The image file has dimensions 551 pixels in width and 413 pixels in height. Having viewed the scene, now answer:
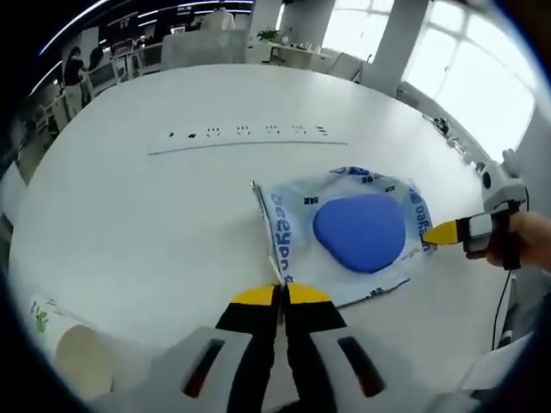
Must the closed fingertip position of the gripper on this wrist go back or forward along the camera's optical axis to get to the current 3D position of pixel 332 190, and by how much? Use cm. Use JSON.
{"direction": "forward", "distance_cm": 4.5}

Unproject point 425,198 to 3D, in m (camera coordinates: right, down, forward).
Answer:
(0.239, -0.010, 0.232)

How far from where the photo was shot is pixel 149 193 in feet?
0.478

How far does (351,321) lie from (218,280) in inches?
4.18

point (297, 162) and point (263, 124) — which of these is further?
point (263, 124)

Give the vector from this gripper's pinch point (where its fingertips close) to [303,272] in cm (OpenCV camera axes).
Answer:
(1.8, -0.1, 0.1)

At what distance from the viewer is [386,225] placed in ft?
0.500

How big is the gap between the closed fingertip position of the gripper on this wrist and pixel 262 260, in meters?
0.017

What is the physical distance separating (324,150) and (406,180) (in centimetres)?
12.0

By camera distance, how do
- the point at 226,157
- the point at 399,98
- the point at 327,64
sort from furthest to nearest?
1. the point at 327,64
2. the point at 399,98
3. the point at 226,157

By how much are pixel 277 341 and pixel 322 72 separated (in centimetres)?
332.2

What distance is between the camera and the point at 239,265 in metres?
0.127

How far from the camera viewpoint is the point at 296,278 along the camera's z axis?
121 mm

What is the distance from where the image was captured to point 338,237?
139 mm

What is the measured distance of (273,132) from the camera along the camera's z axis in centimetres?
24.1

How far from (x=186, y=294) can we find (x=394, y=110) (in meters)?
0.838

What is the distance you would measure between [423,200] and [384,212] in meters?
0.072

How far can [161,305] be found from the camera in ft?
0.306

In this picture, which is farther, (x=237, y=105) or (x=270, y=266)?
(x=237, y=105)

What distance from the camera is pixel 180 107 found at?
0.840 ft

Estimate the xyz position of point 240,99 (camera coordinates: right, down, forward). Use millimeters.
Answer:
(-79, -202, 302)

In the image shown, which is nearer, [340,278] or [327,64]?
[340,278]

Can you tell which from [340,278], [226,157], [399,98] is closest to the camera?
[340,278]

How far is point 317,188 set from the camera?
16.5 centimetres

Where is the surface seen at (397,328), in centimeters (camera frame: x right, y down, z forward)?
(10.3, 11.1, 10.9)

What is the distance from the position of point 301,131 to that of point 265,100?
126 mm

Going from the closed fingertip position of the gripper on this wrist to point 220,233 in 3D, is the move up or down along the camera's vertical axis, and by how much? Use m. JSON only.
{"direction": "up", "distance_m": 0.027}
